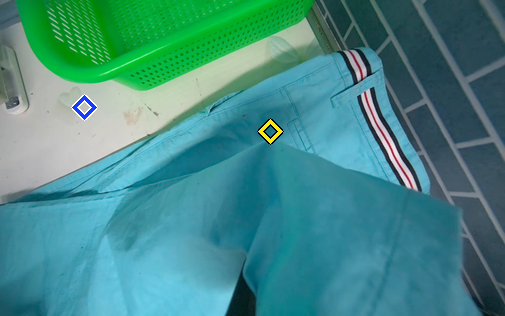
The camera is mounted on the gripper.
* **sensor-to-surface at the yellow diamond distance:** 24.5 centimetres.
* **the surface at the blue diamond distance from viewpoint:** 27.7 centimetres.
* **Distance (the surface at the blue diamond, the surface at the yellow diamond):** 29.2 centimetres.
